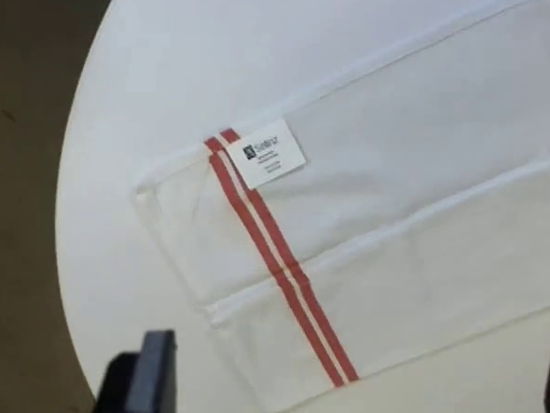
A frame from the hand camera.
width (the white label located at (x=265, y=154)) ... 0.051m
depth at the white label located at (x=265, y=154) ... 0.542m
